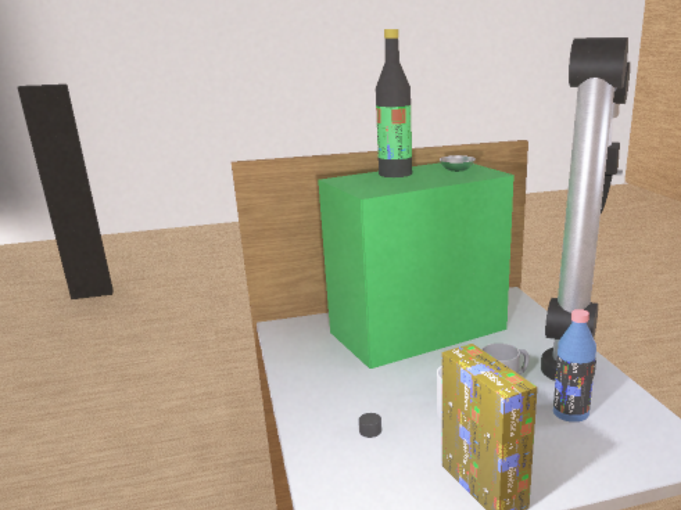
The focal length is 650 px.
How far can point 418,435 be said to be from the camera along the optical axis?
1152mm

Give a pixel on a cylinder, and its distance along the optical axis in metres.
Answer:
(371, 424), 1.151 metres

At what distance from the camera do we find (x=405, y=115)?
1416 millimetres

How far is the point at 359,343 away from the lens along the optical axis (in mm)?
1426

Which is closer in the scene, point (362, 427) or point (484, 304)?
point (362, 427)

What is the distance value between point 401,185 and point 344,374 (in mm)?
423

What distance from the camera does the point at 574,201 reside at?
1.216m

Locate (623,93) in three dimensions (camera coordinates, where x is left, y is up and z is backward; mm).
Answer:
(-594, 340, -1345)

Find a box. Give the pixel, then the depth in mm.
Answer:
(487, 430), 907 mm

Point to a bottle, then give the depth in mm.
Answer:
(574,370), 1119 mm

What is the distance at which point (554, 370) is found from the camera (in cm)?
128.6

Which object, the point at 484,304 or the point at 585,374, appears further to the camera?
the point at 484,304

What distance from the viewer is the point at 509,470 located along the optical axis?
35.46 inches

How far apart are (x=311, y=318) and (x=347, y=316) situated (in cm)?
23.5

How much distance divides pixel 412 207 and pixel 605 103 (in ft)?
1.359

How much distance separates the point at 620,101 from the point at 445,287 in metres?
0.545

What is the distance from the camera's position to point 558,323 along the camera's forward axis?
49.72 inches

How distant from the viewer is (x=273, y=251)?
5.338ft

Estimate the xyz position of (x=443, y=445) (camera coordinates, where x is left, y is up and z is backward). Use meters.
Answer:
(-0.169, -0.316, -1.045)
